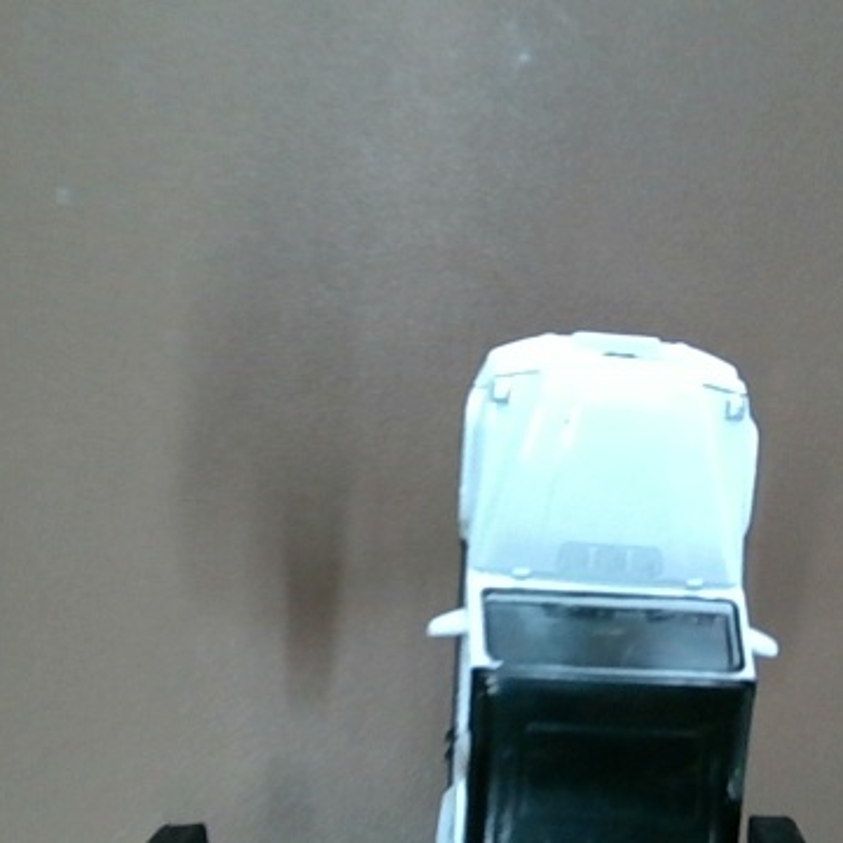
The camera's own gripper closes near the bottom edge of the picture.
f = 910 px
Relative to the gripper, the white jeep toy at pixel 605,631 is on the right.
